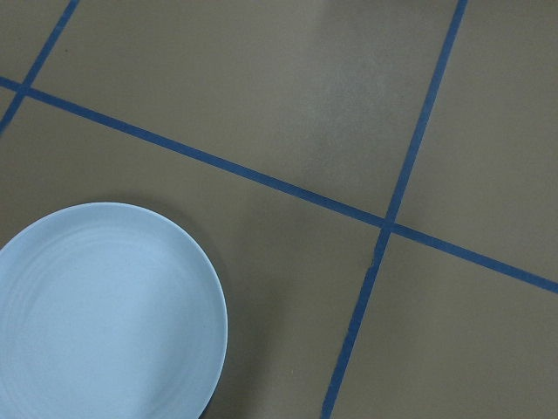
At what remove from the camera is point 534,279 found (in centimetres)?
39.7

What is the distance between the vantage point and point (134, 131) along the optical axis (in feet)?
1.377

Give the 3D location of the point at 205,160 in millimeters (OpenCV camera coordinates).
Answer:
(-77, -49, 415)

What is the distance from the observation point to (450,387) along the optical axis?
373 mm

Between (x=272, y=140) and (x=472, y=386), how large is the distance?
0.305 m

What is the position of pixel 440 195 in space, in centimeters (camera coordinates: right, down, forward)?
(16.4, -1.2, 41.3)

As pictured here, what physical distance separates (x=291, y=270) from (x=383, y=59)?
0.252 meters

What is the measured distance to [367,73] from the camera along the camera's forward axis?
0.441 metres

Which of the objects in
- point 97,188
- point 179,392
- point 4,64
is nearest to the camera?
point 179,392

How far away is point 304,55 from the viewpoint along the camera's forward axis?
444 millimetres

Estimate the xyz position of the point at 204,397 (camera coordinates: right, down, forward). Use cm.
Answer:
(-6.6, 16.6, 35.2)

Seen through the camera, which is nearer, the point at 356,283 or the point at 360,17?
the point at 356,283

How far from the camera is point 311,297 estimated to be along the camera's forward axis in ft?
1.273

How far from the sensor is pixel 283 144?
1.380 feet

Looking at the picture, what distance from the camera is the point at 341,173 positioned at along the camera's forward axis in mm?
415

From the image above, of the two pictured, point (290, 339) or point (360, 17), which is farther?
point (360, 17)

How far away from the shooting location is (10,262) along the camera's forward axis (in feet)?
1.221

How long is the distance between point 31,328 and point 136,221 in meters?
0.137

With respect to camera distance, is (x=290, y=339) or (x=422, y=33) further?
(x=422, y=33)

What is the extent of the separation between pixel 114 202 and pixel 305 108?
21.5 cm

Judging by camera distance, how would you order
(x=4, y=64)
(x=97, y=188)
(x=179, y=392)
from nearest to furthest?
(x=179, y=392) → (x=97, y=188) → (x=4, y=64)

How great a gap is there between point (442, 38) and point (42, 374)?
53.2 centimetres

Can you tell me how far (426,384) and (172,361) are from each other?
23.6 centimetres
